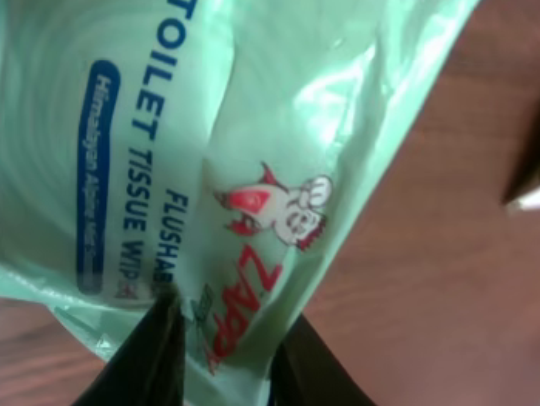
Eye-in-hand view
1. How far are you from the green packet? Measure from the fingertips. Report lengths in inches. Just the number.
2.3
